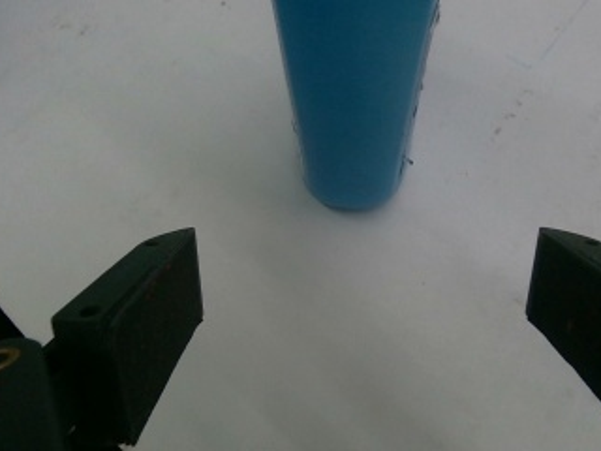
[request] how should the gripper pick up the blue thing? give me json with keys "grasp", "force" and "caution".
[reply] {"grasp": "close the jaws on its two opposite sides", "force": "start gentle and tighten only if it slips", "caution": "its far end is out of view, so check the whole shape before lifting"}
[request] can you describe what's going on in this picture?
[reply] a smooth object with a rounded end sits on a pale, slightly marked surface, reaching in from the top of the view. dark gripper jaws show at the left and right edges, open and not holding anything.
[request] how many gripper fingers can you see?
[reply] two gripper fingers
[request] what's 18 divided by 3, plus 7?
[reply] it's 13, since 18 divided by 3 is 6 and adding 7 makes 13.
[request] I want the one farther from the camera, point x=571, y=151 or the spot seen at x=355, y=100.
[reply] point x=571, y=151
